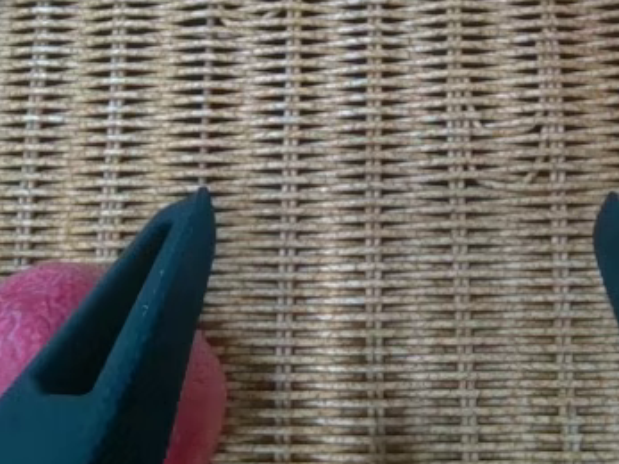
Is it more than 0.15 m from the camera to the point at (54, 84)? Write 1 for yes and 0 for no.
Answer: 1
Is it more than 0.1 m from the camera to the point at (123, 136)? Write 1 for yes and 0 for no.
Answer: 1
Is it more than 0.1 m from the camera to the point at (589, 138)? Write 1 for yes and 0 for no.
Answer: 1
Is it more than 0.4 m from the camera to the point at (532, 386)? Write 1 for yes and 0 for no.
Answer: 0
